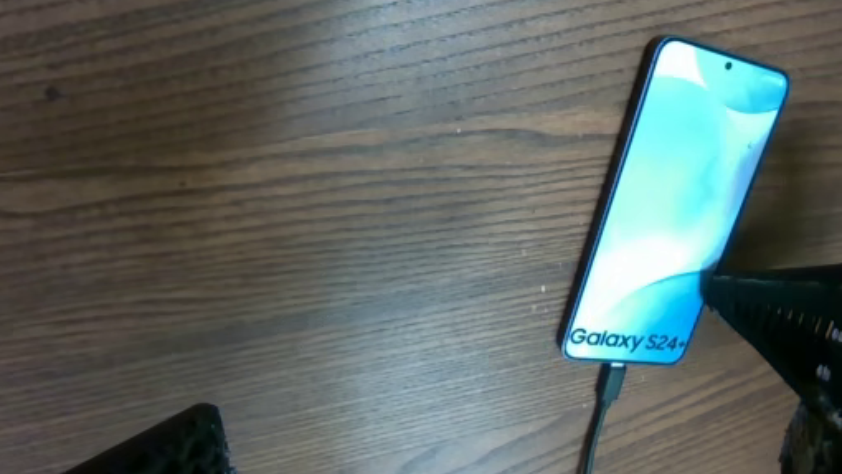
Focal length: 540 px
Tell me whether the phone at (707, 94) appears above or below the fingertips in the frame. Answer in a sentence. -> The phone at (707, 94) appears above the fingertips in the frame.
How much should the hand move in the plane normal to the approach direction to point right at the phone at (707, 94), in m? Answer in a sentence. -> The in-plane displacement from the gripper axis to the phone at (707, 94) amounts to 0.10m to the right and 0.03m up.
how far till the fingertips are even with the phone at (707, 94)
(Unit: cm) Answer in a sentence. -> The forward distance from the fingertips along the gripper's pointing direction to the phone at (707, 94) is 17cm.
